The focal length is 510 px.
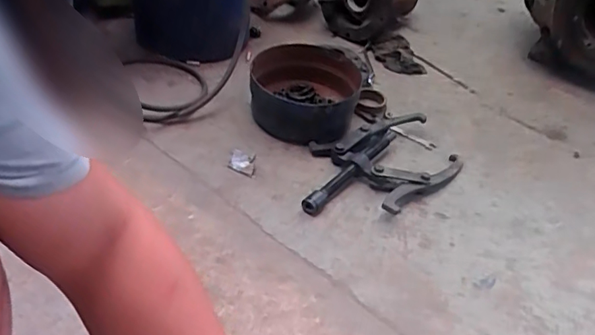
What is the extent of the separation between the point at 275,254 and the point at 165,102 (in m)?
0.553

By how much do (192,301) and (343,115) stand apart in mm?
825

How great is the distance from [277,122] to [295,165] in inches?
4.84

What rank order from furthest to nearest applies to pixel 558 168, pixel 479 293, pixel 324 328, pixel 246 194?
pixel 558 168
pixel 246 194
pixel 479 293
pixel 324 328

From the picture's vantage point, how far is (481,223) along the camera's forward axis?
102.9 centimetres

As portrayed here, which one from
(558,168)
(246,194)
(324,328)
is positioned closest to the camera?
(324,328)

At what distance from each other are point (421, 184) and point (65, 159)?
84.2cm

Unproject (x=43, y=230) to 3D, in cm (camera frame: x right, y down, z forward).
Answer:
(-19.0, 4.7, 38.6)

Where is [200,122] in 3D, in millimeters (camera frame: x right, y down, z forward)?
(-227, -105, 1198)

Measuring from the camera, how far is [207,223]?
3.147 feet

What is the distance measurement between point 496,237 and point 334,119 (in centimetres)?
43.7

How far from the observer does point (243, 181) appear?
3.509 feet

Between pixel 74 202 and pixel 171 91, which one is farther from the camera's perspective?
pixel 171 91

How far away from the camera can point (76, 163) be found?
33.8 cm

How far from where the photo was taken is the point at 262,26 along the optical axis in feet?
5.392

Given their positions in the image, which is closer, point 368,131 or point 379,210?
point 379,210

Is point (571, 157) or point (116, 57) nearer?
point (571, 157)

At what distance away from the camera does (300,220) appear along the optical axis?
3.306 ft

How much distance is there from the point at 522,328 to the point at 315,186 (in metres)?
0.468

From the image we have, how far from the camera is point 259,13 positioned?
68.19 inches

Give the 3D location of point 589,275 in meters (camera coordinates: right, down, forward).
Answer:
(0.554, 0.205, 0.959)

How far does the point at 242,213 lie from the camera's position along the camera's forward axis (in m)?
0.995

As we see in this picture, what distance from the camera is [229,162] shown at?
3.637 ft
